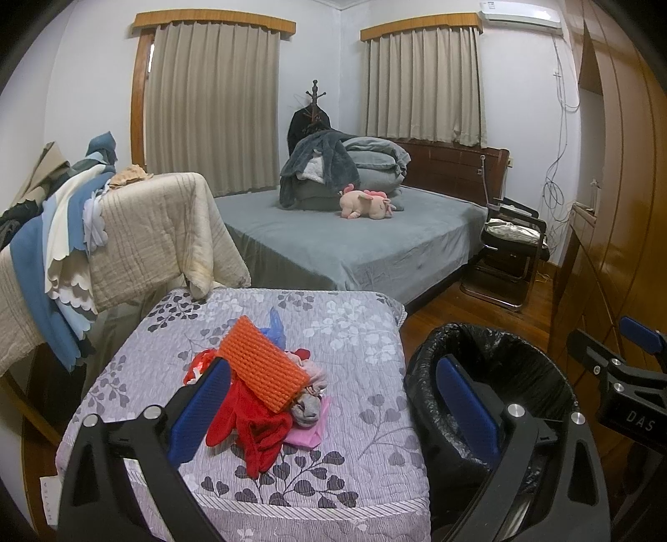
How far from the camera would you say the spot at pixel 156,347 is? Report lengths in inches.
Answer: roughly 16.4 in
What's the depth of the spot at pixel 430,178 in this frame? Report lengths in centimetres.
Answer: roughly 236.7 cm
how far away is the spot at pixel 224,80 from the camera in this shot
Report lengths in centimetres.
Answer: roughly 177.9 cm
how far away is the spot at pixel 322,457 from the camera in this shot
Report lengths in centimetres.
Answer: roughly 26.8 cm
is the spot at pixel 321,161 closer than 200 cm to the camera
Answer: yep
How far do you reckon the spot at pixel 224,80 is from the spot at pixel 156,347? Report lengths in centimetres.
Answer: roughly 267.2 cm
